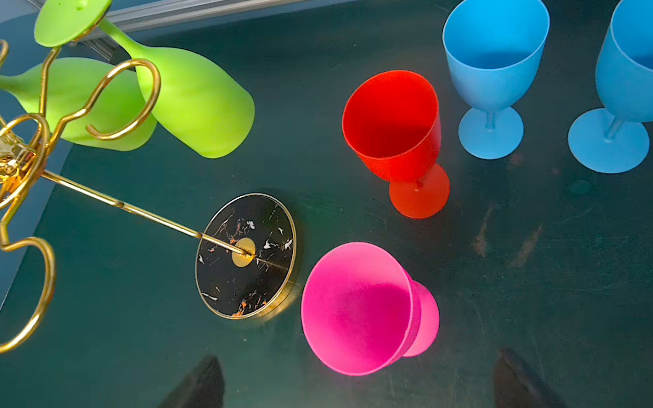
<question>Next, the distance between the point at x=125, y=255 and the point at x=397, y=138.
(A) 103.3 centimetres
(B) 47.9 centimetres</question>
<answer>(B) 47.9 centimetres</answer>
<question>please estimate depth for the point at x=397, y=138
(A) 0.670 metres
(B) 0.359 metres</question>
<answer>(B) 0.359 metres</answer>
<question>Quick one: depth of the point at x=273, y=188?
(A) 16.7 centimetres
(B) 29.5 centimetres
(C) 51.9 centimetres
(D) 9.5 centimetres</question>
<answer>(C) 51.9 centimetres</answer>
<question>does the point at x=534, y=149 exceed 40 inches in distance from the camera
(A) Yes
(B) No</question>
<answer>(B) No</answer>
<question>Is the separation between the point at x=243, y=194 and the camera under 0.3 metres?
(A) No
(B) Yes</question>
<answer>(A) No</answer>
